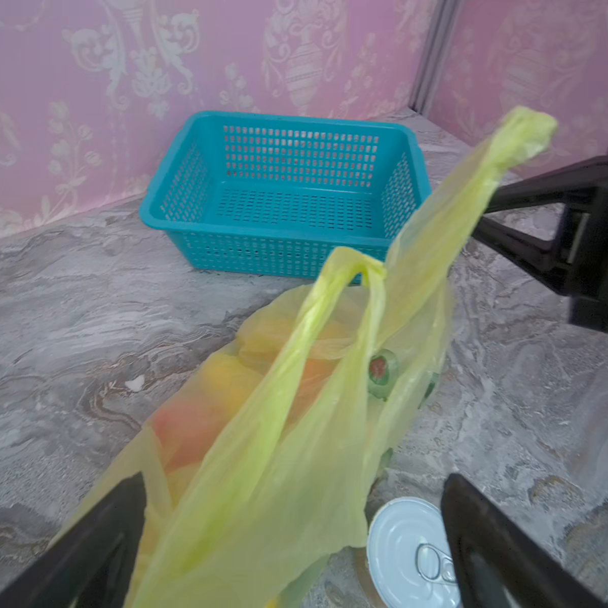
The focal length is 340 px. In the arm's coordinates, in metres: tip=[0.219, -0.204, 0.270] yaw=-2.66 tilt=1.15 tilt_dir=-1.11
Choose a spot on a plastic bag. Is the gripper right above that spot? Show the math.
Plastic bag: pixel (261, 448)
Where the gripper would land: (278, 563)
Gap right in the image ≈ -0.011 m
Gap up in the image ≈ 0.027 m
Image right, in the arm's axes = (cos(yaw), sin(yaw)) = (cos(-2.66), sin(-2.66)) = (-0.886, -0.463)
Image up, in the arm's axes = (-sin(yaw), cos(yaw)) = (0.463, -0.886)
Move = gap right · image right + gap up · image up = -0.011 · (-0.886, -0.463) + 0.027 · (0.463, -0.886) = (0.022, -0.019) m
New position = tip + move = (0.219, -0.204) + (0.022, -0.019) = (0.241, -0.223) m
Distance to move = √(0.022² + (-0.019)²) = 0.029 m
Lined up (within 0.02 m)? 0.029 ≥ 0.02, so no
